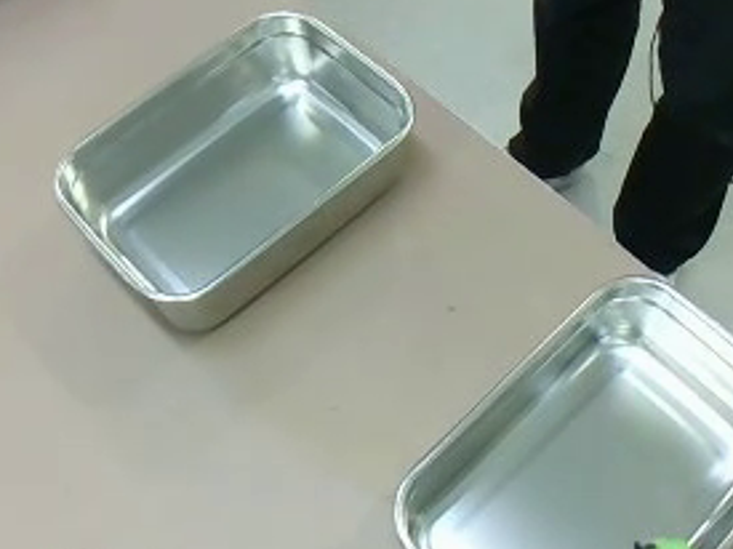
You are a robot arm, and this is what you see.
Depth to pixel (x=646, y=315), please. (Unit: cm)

47.5 centimetres

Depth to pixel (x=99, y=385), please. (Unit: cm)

51.0 centimetres

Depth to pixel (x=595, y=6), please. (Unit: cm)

120.6 centimetres

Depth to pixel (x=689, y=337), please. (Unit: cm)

46.4 centimetres

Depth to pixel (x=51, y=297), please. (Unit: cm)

53.8 centimetres

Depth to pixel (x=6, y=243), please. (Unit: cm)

55.7 centimetres

